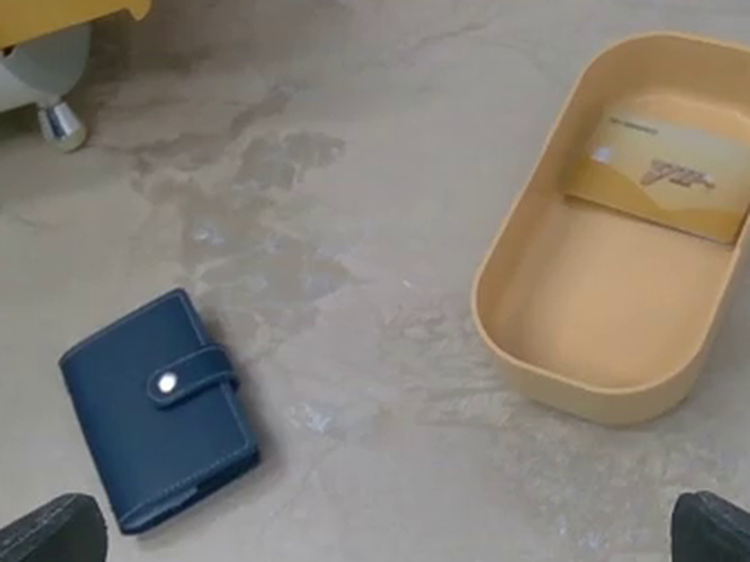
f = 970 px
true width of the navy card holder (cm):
7.9
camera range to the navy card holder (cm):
46.4
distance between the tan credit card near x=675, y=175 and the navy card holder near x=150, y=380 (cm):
26.9
